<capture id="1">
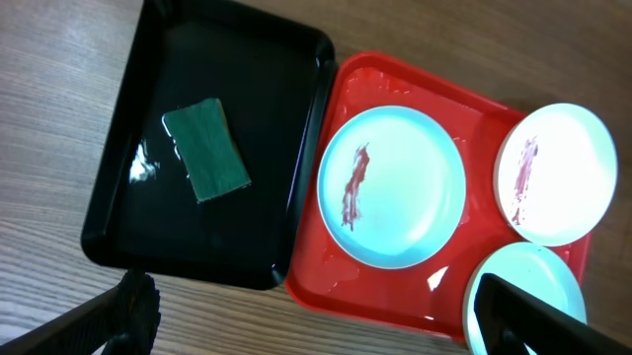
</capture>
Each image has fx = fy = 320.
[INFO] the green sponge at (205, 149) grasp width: 5.0 centimetres
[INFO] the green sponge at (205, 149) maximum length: 9.0 centimetres
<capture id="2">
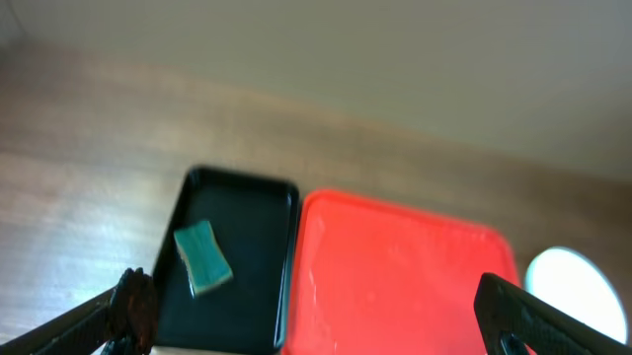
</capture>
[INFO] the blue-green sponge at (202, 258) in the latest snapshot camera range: 45.0 centimetres
